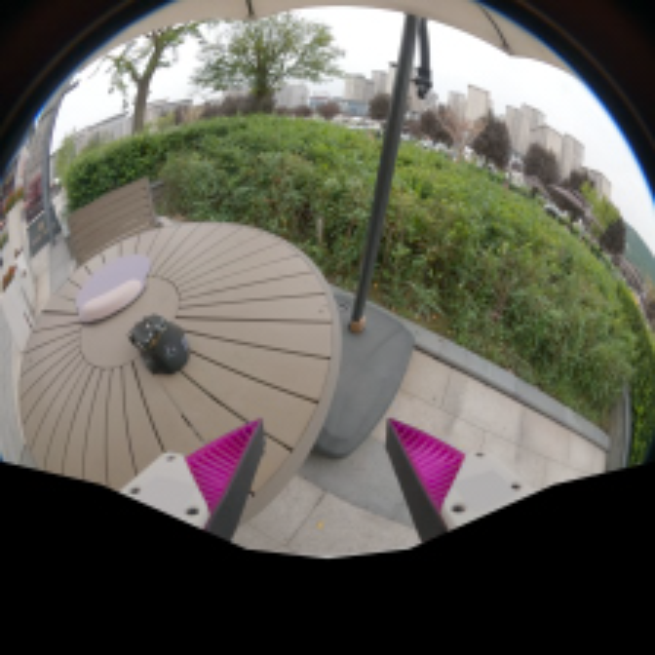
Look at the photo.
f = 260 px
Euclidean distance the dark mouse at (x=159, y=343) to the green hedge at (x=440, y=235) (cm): 147.8
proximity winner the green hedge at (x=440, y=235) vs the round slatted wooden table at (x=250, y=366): round slatted wooden table
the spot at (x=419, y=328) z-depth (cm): 160.9
